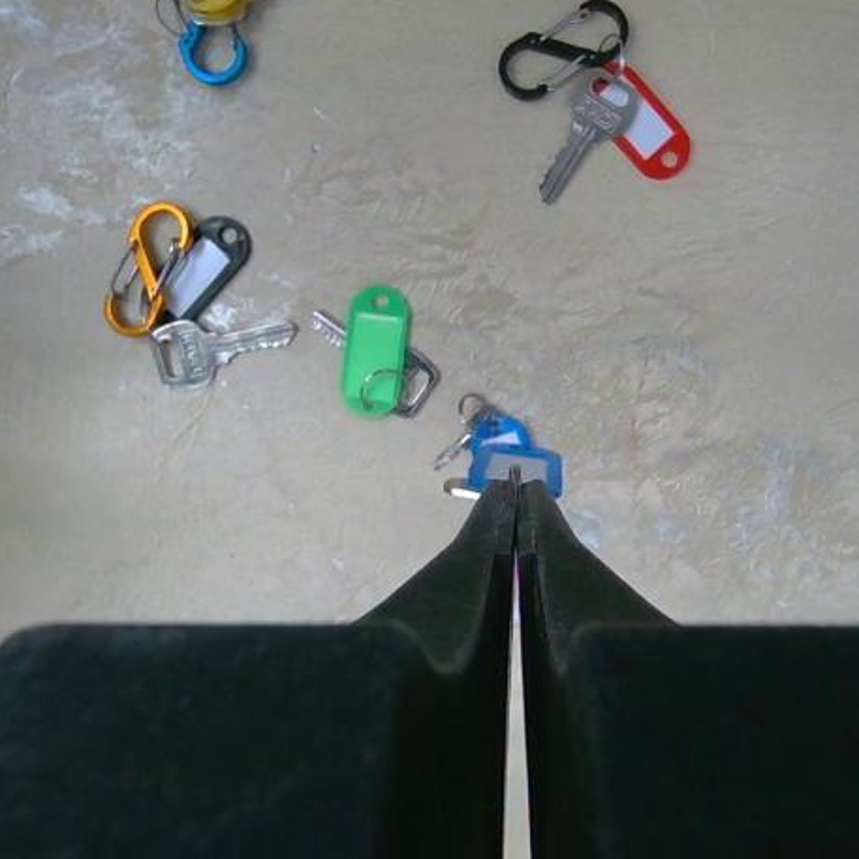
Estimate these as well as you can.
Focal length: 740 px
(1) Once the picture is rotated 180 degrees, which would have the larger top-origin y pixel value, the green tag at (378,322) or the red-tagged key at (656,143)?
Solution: The red-tagged key.
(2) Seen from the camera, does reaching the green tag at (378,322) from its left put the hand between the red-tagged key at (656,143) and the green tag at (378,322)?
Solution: No.
